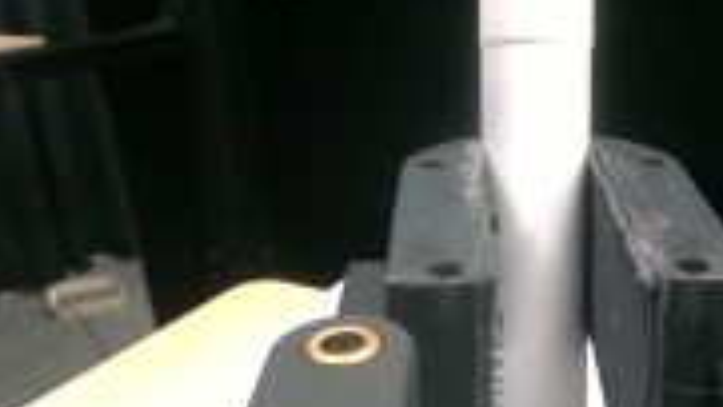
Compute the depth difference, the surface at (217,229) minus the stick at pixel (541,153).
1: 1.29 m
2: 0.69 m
1
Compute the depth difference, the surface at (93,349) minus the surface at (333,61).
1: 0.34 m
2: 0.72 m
2
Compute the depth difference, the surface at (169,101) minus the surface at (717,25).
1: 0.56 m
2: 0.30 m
1
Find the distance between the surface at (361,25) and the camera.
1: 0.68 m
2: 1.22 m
2
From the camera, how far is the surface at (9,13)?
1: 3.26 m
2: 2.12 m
2
